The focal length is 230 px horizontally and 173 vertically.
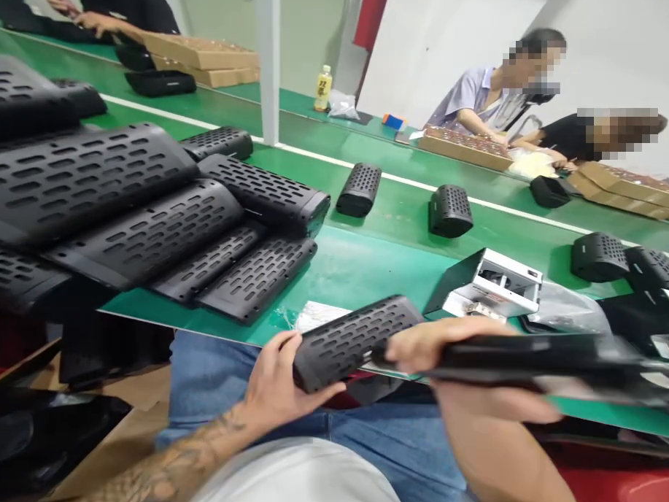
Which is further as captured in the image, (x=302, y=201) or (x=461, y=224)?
(x=461, y=224)

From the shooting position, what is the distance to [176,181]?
338 mm

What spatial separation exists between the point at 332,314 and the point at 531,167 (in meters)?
1.436

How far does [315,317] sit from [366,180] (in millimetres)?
500

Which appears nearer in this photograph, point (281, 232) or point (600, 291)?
point (281, 232)

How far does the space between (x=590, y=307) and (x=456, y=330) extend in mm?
619

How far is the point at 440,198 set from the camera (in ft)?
2.348

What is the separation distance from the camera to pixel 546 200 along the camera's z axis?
0.962m

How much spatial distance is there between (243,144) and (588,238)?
48.34 inches

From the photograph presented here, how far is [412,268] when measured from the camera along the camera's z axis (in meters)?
0.585

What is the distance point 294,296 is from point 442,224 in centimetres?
48.9

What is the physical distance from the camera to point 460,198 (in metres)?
0.688

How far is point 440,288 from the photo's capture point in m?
0.535

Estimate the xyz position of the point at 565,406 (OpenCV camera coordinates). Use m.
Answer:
(0.111, 0.099, 0.099)

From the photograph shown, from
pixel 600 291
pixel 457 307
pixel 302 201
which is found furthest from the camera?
pixel 600 291

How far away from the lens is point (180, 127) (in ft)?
2.682

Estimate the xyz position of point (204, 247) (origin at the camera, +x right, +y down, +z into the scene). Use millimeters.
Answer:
(-204, -7, 379)

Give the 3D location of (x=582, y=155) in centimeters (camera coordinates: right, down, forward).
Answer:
(127.5, -65.3, 112.9)

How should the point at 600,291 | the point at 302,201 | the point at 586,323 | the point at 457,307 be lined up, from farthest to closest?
the point at 600,291, the point at 586,323, the point at 457,307, the point at 302,201

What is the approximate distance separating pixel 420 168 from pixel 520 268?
1.161m

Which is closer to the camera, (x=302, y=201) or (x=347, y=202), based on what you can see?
(x=302, y=201)

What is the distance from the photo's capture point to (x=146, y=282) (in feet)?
1.092

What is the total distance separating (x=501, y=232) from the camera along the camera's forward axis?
0.754 metres
